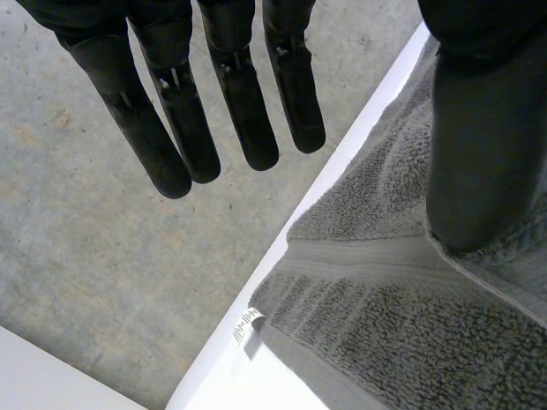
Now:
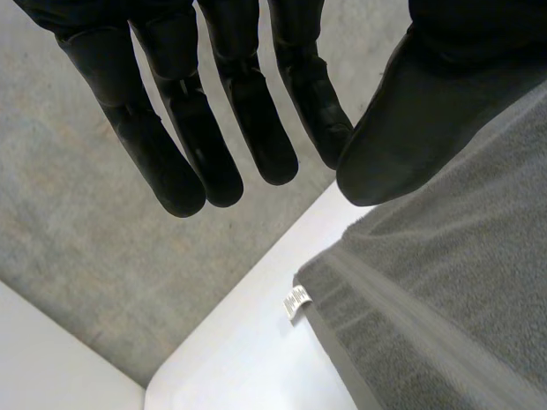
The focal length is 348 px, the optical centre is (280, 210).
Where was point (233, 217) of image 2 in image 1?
[232, 196]
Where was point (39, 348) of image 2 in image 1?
[13, 382]
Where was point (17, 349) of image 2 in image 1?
out of view
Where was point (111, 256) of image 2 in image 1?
[97, 263]
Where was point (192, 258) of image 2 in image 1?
[192, 252]
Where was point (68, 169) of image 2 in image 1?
[32, 172]
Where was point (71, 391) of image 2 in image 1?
out of view
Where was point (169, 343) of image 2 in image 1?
[183, 358]
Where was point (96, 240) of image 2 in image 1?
[77, 248]
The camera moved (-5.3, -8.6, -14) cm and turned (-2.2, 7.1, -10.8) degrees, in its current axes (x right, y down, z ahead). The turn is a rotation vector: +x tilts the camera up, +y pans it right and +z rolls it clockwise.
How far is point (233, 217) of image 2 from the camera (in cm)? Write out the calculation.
Match in image 1: (232, 196)
Lens distortion: small
Corrected for the turn = (232, 196) rotated by (2.2, -7.1, 10.8) degrees = (192, 169)
Parallax in y = 169 - 217 = -48 px
Pixels from centre = 169 - 210 = -41 px
Depth = (focal length * move down - pixels from centre * move ahead) / parallax = (348 * (-8.6) - (-41) * (-14)) / (-48) = (-2992.8 - 574) / (-48) = -3566.8 / (-48) = 74.3 cm
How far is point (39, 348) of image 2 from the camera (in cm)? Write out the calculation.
Match in image 1: (13, 382)
Lens distortion: small
Corrected for the turn = (13, 382) rotated by (2.2, -7.1, 10.8) degrees = (-88, 323)
Parallax in x = -88 - 39 = -127 px
Pixels from centre = -88 - 280 = -368 px
Depth = (focal length * move right - pixels from centre * move ahead) / parallax = (348 * (-5.3) - (-368) * (-14)) / (-127) = (-1844.4 - 5152) / (-127) = -6996.4 / (-127) = 55.1 cm
